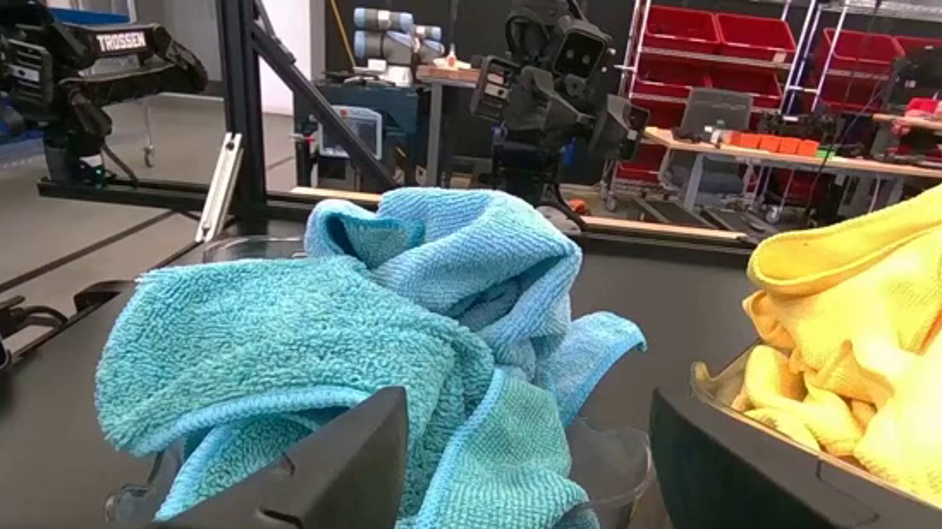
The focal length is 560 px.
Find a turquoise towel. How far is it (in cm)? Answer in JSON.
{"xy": [461, 248], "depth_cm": 21.9}
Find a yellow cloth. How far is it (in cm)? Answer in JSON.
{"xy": [887, 306], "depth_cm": 26.6}
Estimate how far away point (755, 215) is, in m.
3.595
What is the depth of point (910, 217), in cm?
27.5
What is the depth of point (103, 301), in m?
0.483
